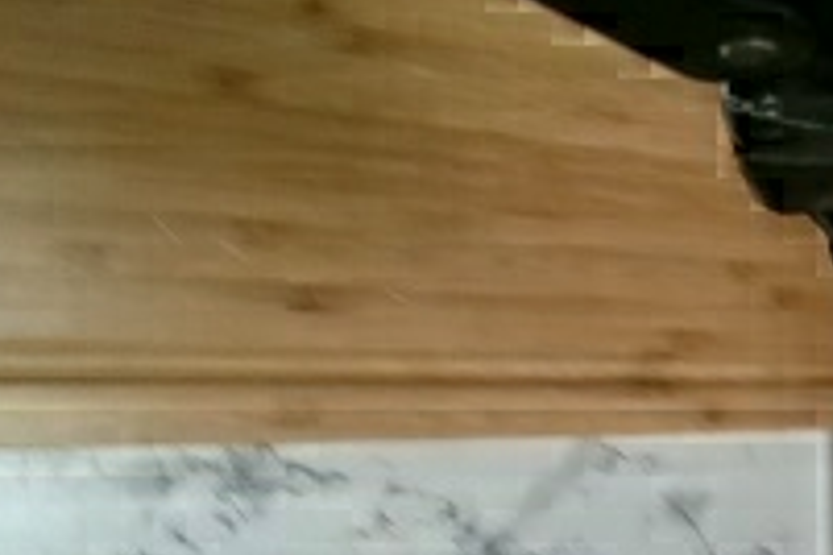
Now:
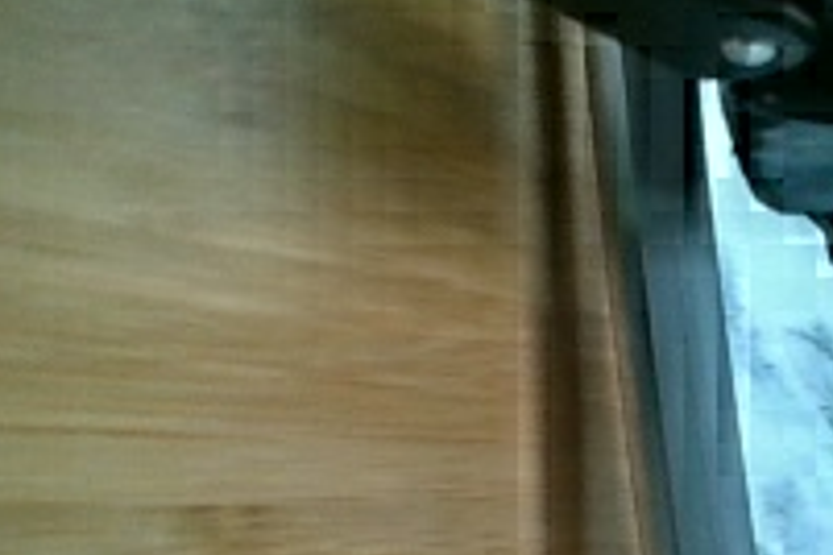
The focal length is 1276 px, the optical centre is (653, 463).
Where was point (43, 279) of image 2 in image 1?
[704, 176]
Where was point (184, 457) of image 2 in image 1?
[739, 238]
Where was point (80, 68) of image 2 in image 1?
[721, 101]
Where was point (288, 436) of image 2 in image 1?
[773, 232]
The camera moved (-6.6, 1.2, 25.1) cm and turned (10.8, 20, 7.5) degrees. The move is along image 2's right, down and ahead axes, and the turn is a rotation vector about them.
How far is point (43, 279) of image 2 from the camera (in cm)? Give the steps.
Same point in image 1: (704, 176)
Lens distortion: small
Without the rotation = (704, 176) rotated by (-10.8, -20, -7.5) degrees = (226, 440)
Shift in x = 226 − 43 = 183 px
Pixels from centre = 226 − 653 = -427 px
Depth = (focal length × move right − pixels from centre × move ahead) ÷ shift = (1276 × (-6.6) − (-427) × 25.1) ÷ 183 = (-8421.6 − (-10717.7)) ÷ 183 = 2296.1 ÷ 183 = 12.5 cm
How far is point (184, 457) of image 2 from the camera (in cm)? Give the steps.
Same point in image 1: (739, 238)
Lens distortion: small
Without the rotation = (739, 238) rotated by (-10.8, -20, -7.5) degrees = (270, 499)
Shift in x = 270 − 184 = 86 px
Pixels from centre = 270 − 653 = -383 px
Depth = (focal length × move right − pixels from centre × move ahead) ÷ shift = (1276 × (-6.6) − (-383) × 25.1) ÷ 86 = (-8421.6 − (-9613.3)) ÷ 86 = 1191.7 ÷ 86 = 13.9 cm
